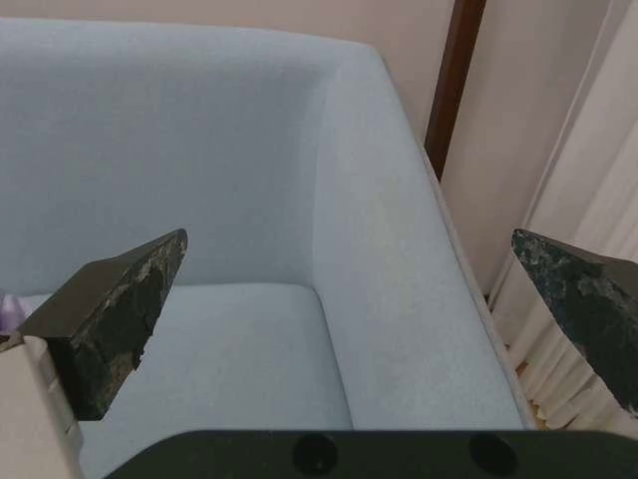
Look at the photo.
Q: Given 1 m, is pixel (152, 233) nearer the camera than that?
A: Yep
